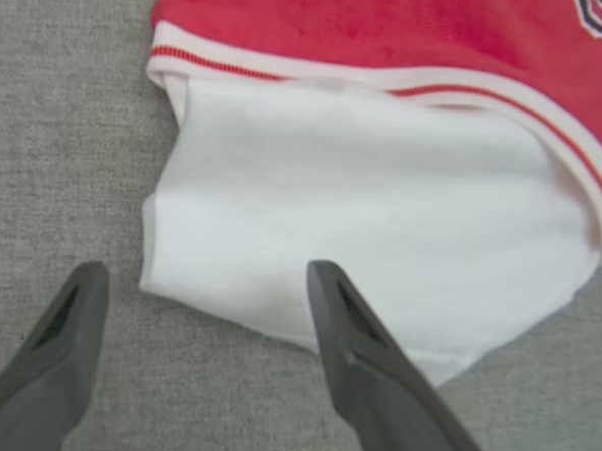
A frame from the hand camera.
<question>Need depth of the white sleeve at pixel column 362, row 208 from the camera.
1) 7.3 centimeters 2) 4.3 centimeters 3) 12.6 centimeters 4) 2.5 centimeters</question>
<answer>3) 12.6 centimeters</answer>
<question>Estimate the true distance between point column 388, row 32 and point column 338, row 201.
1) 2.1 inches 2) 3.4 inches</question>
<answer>1) 2.1 inches</answer>
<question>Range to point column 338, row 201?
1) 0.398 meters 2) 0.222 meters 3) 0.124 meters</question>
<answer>3) 0.124 meters</answer>
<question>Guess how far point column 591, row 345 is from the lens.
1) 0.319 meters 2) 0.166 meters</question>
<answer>2) 0.166 meters</answer>
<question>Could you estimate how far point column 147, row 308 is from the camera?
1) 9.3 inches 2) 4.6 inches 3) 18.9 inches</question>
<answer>2) 4.6 inches</answer>
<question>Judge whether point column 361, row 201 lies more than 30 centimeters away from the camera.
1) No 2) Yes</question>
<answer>1) No</answer>
